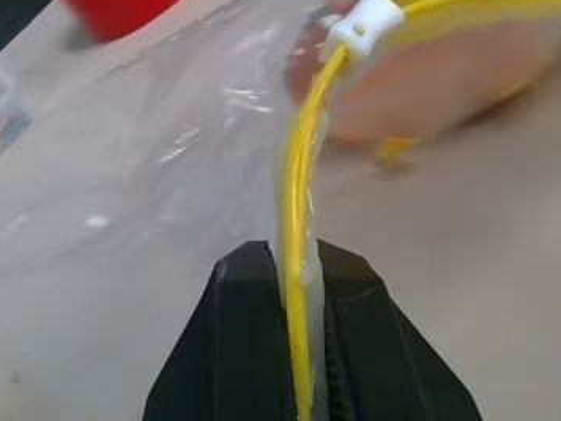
Compute the depth difference, the surface at (437, 139) minus the surface at (336, 303).
(a) 25 mm
(b) 112 mm
(c) 53 mm
(d) 12 mm
Answer: b
Give the depth of the surface at (531, 44) relative to the camera.
(a) 524 mm
(b) 304 mm
(c) 176 mm
(d) 903 mm
Answer: c
how far is it the surface at (550, 246) to the surface at (234, 322)
(a) 196 mm
(b) 51 mm
(c) 26 mm
(d) 100 mm
Answer: d
Determine the distance from the surface at (106, 11) to the surface at (531, 44).
(a) 184 mm
(b) 110 mm
(c) 307 mm
(d) 512 mm
Answer: c
